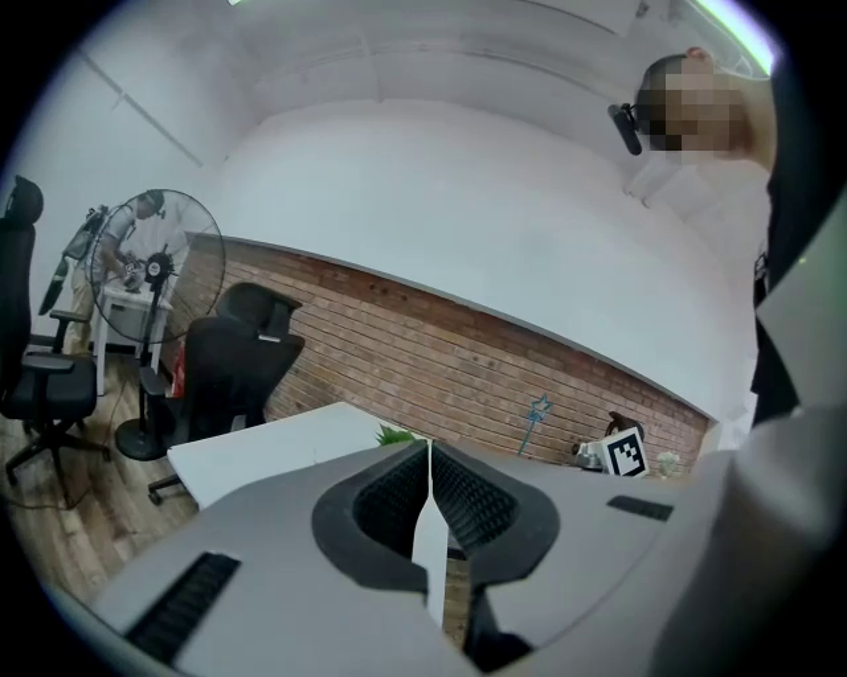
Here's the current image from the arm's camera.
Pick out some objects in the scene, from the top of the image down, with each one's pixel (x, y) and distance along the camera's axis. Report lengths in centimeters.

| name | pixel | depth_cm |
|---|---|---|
| black office chair | [267, 311] | 59.5 |
| green plant | [388, 437] | 50.4 |

